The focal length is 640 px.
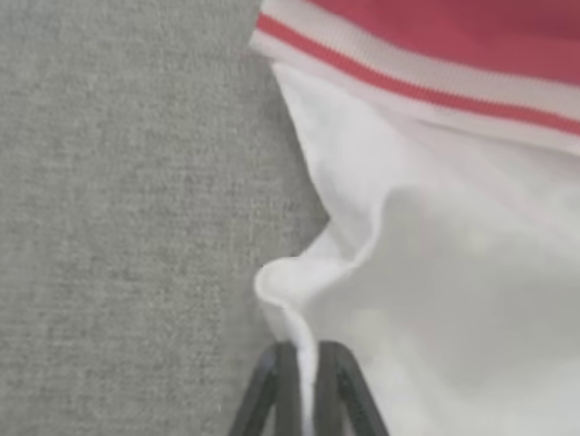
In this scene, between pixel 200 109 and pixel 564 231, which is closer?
pixel 564 231

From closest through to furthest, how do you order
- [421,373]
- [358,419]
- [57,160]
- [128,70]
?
[358,419] → [421,373] → [57,160] → [128,70]

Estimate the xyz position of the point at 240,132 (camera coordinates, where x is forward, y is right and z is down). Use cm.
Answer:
(15.0, -1.1, -1.9)

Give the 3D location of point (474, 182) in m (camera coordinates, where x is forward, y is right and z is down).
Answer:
(0.128, 0.036, -0.007)

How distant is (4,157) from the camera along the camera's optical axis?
13.5 cm

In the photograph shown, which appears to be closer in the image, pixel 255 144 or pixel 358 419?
pixel 358 419

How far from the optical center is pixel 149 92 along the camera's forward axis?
0.154 m

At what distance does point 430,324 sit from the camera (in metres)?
0.117

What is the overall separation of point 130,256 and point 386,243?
0.048 metres

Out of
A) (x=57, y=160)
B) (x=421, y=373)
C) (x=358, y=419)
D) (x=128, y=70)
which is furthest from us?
(x=128, y=70)

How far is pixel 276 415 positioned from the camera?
8.4 centimetres

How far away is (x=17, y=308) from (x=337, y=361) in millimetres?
59

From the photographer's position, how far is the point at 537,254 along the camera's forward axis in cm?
12.0

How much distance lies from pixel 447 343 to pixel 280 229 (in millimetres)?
41

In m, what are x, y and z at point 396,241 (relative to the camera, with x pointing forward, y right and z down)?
(0.117, 0.019, 0.004)

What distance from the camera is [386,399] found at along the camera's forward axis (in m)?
0.108

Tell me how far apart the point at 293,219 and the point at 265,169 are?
0.015 m

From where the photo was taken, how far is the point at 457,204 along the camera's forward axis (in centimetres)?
12.0

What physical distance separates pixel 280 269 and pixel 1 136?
6.8cm

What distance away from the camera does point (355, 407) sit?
8.7 centimetres

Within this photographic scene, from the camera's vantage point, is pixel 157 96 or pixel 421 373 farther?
pixel 157 96

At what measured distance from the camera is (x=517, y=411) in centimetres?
11.5
